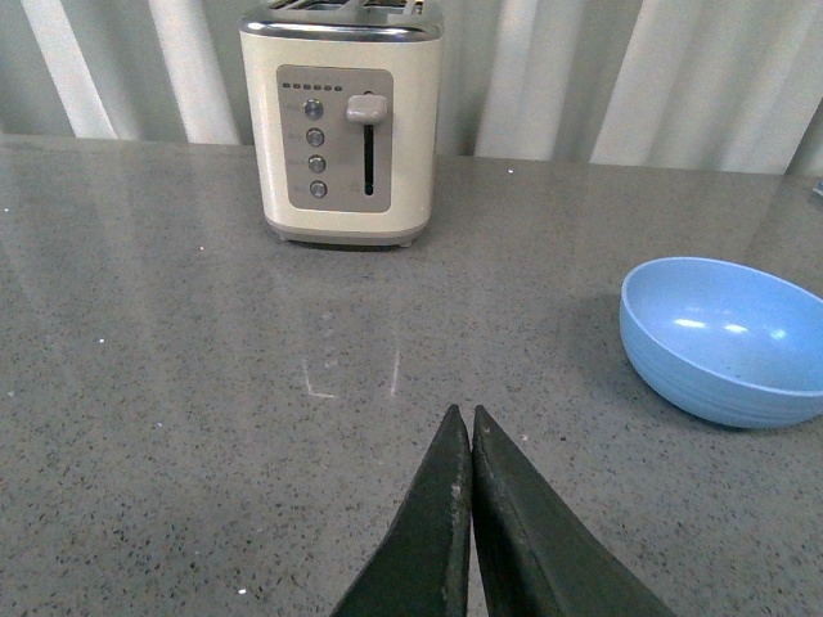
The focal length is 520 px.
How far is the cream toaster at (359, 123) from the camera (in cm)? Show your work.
Real span ≈ 14.1 cm
Opposite edges: (252, 123), (435, 123)
Span in the image = 435 - 252 = 183 px
Depth = focal length × real span / span in the image = 520 × 14.1 / 183 = 40.1 cm
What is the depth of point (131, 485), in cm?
25.2
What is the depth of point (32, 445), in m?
0.271
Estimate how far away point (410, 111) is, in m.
0.374
